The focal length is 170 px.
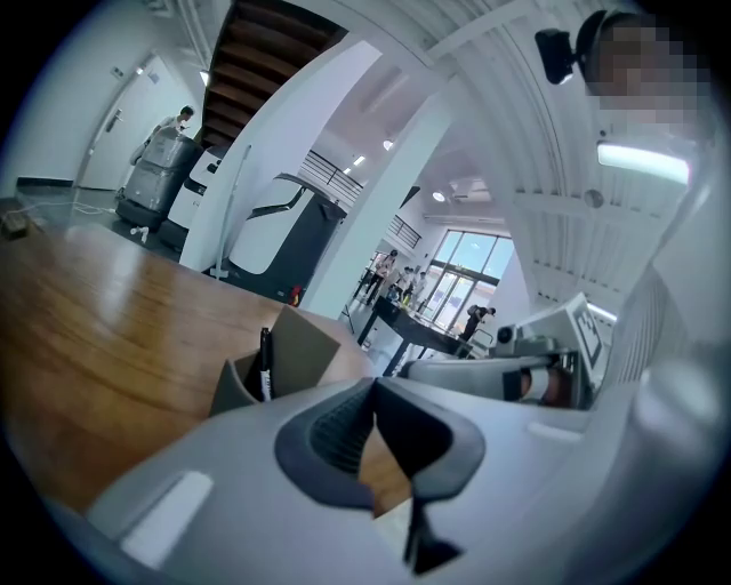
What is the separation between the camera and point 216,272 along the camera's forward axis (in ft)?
2.869

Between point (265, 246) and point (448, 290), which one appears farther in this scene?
point (448, 290)

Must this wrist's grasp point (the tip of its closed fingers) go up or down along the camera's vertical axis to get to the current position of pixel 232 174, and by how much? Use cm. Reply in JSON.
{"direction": "up", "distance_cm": 74.4}

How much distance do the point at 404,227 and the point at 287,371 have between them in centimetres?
767.3

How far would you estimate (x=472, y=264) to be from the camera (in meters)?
6.012

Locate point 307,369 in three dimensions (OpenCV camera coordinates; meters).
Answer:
(-0.066, 0.085, 0.175)

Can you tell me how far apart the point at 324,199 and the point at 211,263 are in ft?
3.260

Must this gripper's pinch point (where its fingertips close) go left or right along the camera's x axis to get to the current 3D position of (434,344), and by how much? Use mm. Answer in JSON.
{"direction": "right", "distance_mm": 491}

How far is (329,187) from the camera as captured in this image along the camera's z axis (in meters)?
5.620

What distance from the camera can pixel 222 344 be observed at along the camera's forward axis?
25.4cm

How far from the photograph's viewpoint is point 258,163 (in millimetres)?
963

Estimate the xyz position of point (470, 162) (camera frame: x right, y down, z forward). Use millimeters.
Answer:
(3091, -3953, 4051)

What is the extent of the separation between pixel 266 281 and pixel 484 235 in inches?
294.27

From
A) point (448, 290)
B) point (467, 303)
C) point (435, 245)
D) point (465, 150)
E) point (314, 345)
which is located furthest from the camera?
point (435, 245)

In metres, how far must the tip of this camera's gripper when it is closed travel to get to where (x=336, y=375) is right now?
0.312

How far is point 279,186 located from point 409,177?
3.112 feet

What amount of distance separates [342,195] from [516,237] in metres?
5.706

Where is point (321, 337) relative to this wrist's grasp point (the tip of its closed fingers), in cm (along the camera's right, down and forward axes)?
(-5.7, -0.6, 6.4)

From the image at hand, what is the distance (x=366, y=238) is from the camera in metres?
0.997

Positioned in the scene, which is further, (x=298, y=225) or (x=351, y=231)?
(x=298, y=225)

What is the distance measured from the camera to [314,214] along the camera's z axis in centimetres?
121.6

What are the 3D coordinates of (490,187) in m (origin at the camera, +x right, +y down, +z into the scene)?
(1.529, -1.311, 1.691)

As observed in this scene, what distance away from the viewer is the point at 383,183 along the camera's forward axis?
924 millimetres

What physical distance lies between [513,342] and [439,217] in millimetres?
8169

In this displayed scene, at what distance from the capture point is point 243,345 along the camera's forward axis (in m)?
0.289

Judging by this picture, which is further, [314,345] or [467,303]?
[467,303]

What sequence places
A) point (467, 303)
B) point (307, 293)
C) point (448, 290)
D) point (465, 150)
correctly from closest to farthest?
point (307, 293) → point (465, 150) → point (467, 303) → point (448, 290)
